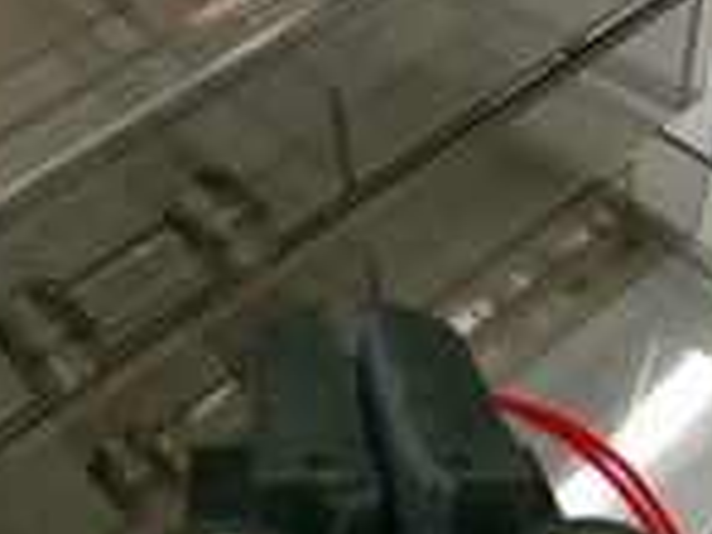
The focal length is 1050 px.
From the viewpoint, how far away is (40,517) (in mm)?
143

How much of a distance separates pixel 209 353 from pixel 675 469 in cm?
9.6

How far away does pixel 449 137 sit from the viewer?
159mm

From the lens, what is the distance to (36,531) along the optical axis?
0.143m

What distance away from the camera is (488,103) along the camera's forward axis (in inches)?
6.31

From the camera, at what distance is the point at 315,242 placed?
149 mm

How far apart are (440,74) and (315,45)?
26 mm

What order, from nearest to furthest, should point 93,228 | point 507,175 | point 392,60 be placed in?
point 93,228 → point 392,60 → point 507,175

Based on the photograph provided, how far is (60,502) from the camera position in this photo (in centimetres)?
14.3

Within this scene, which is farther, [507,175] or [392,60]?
[507,175]

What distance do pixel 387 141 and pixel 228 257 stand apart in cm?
3.5

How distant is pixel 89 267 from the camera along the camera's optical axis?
4.82 inches

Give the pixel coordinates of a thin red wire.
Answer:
(603, 454)

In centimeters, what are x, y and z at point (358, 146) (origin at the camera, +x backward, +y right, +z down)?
(-14.5, 0.0, -1.6)

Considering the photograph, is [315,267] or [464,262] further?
[464,262]

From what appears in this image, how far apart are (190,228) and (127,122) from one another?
1.7cm

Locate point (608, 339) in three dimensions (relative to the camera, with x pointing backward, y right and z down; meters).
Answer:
(-0.214, 0.050, 0.015)

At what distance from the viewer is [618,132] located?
18.9 centimetres
